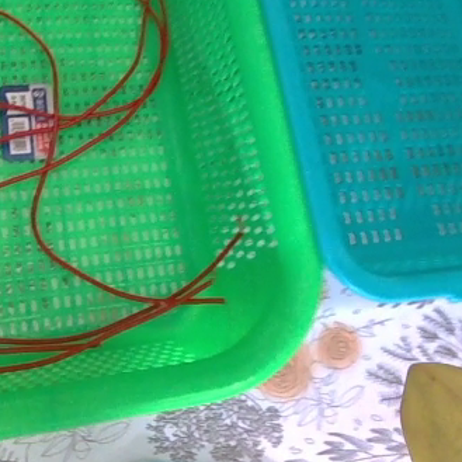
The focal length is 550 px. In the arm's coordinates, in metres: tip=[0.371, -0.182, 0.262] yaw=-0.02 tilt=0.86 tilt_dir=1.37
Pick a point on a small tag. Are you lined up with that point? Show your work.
Small tag: pixel (25, 149)
Where the gripper would land if it went straight down: (115, 409)
Gap right in the image ≈ -0.056 m
Gap up in the image ≈ 0.159 m
Image right, in the arm's axes = (cos(yaw), sin(yaw)) = (cos(-0.02), sin(-0.02)) = (1.000, -0.020)
Image up, in the arm's axes = (-sin(yaw), cos(yaw)) = (0.020, 1.000)
Move = gap right × image right + gap up × image up = -0.056 × (1.000, -0.020) + 0.159 × (0.020, 1.000) = (-0.053, 0.160) m
Goal = tip + move = (0.371, -0.182) + (-0.053, 0.160) = (0.318, -0.022) m
Distance to move = √((-0.053)² + 0.160²) = 0.169 m
Lined up (within 0.02 m)? 0.169 ≥ 0.02, so no
